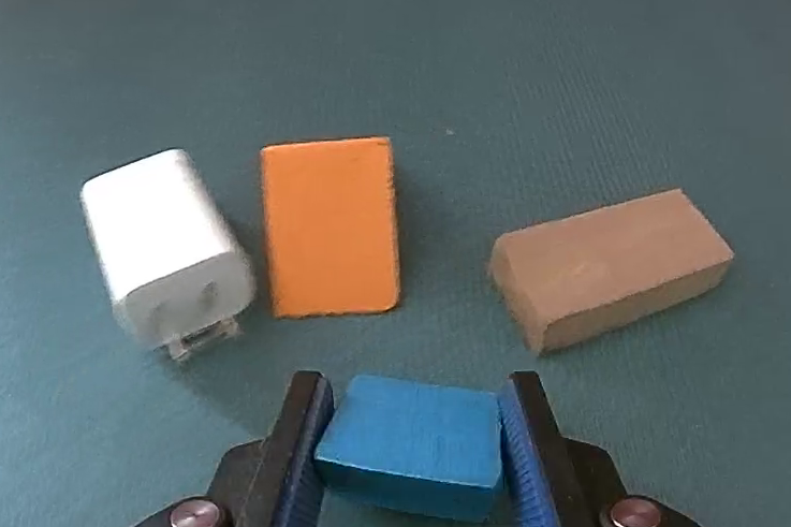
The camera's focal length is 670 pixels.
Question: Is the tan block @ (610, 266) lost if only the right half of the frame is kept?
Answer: No.

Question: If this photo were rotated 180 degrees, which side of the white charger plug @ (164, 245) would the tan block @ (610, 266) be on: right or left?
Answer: Left.

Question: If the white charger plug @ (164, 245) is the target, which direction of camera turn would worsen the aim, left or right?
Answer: Right.

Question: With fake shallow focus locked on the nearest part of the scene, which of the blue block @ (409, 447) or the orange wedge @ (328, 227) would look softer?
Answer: The orange wedge.

